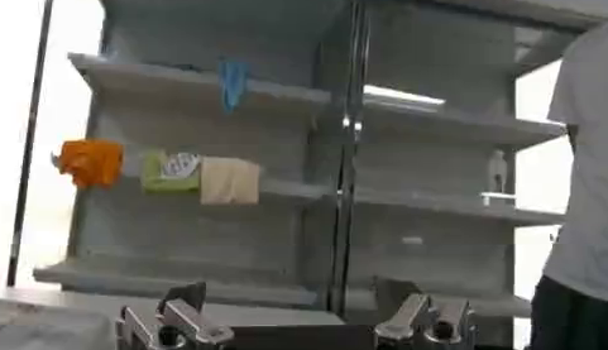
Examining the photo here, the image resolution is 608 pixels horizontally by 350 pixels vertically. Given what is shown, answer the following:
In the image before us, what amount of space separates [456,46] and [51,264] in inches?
66.19

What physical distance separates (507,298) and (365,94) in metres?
1.056

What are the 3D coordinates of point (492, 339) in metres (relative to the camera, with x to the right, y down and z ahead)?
(0.845, 0.739, 1.875)

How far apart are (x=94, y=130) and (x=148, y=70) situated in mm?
473

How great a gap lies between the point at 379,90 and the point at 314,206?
49.3 cm

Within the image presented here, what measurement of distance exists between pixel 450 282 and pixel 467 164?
52.3 cm

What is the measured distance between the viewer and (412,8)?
61.53 inches

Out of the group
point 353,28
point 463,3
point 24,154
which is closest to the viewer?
point 24,154

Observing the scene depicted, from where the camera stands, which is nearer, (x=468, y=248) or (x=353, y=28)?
(x=353, y=28)

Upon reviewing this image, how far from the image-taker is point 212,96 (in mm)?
1565

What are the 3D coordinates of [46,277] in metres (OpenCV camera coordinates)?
(-0.801, 0.316, 1.232)

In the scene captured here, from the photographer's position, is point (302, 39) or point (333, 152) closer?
point (333, 152)

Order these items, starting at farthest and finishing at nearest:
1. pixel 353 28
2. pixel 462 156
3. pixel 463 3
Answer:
pixel 462 156, pixel 463 3, pixel 353 28

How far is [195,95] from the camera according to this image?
1.566 metres

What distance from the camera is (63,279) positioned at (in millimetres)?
1235

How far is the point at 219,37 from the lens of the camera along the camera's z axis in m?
1.839

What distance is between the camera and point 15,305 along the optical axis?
504mm

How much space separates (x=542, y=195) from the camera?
1832 millimetres

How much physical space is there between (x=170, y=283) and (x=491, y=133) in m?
1.347

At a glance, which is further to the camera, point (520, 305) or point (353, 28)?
point (520, 305)

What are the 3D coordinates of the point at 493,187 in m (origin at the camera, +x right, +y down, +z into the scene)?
(0.735, 0.052, 1.664)

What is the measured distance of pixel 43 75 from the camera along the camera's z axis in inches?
48.07

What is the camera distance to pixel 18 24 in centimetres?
186.7
